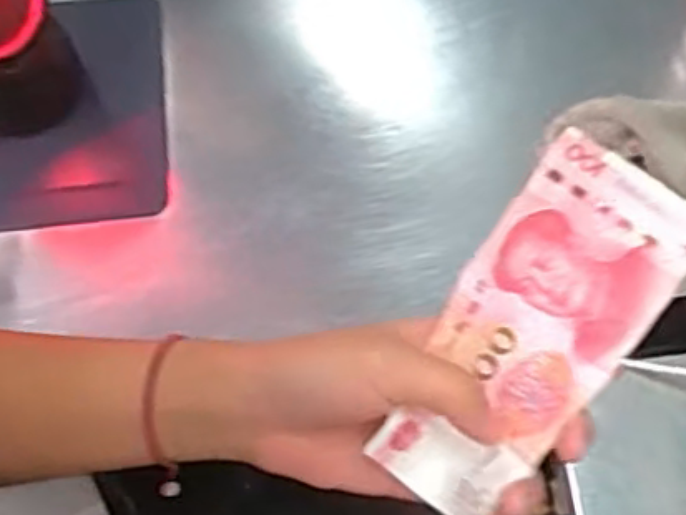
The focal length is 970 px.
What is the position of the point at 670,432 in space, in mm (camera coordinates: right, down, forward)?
(223, 120, 645)

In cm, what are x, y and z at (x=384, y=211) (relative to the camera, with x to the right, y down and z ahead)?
(3.1, -3.3, 70.6)

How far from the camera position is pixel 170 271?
27.86 inches

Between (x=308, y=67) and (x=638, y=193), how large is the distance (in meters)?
0.450

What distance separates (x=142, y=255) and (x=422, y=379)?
1.314ft

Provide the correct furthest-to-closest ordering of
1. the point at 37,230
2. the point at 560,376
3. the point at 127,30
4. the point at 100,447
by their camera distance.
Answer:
the point at 127,30 → the point at 37,230 → the point at 100,447 → the point at 560,376

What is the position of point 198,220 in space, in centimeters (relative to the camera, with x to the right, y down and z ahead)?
(-10.3, -2.7, 70.1)

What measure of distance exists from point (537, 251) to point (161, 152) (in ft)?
1.349

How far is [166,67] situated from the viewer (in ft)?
2.498

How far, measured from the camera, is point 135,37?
29.99 inches

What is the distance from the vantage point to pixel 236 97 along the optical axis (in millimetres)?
765

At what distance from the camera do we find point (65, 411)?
0.408 metres

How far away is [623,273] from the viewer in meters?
0.372

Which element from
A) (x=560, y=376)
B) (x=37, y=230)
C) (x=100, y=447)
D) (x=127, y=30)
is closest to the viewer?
(x=560, y=376)

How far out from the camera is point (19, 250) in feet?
2.294

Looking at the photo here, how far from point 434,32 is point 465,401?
0.496m

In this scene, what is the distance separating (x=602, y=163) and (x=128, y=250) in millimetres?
419

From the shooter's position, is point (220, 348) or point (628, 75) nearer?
point (220, 348)

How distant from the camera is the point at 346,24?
31.17 inches

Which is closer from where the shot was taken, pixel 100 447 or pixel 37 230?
pixel 100 447

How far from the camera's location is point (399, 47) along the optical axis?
30.74 inches

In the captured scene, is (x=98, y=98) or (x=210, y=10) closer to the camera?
(x=98, y=98)

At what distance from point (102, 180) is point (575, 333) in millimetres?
436
